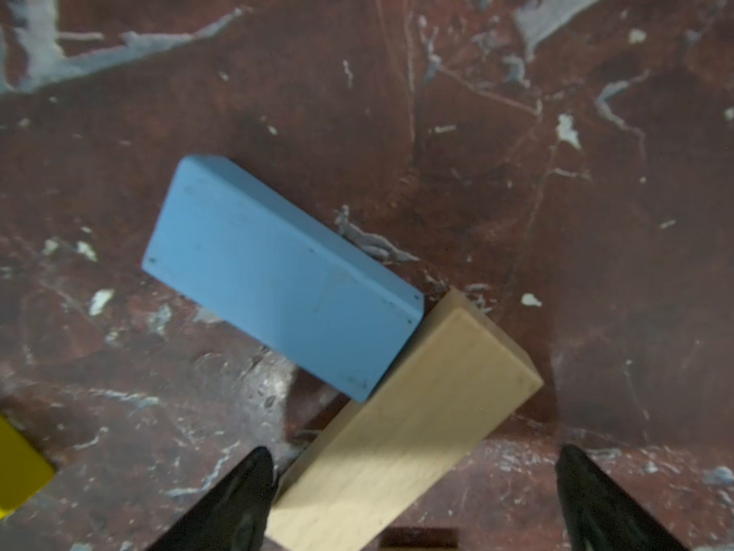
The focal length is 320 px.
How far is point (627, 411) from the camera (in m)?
0.10
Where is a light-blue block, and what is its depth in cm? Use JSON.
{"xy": [238, 250], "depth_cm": 7.2}
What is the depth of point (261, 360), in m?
0.10
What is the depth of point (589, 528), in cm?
8.1
